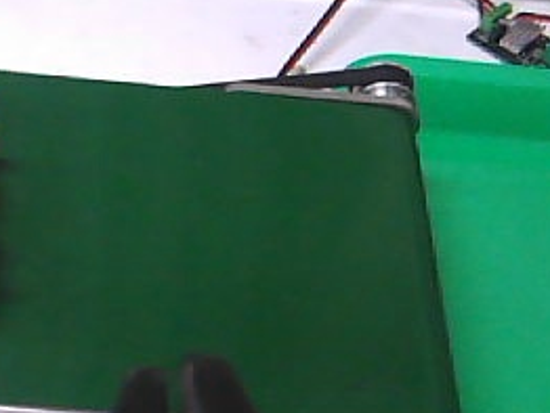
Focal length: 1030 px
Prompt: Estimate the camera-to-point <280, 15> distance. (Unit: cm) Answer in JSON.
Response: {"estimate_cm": 55.4}

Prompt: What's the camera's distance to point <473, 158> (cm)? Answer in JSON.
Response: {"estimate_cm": 50.4}

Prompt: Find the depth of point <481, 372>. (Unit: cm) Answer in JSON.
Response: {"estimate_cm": 42.4}

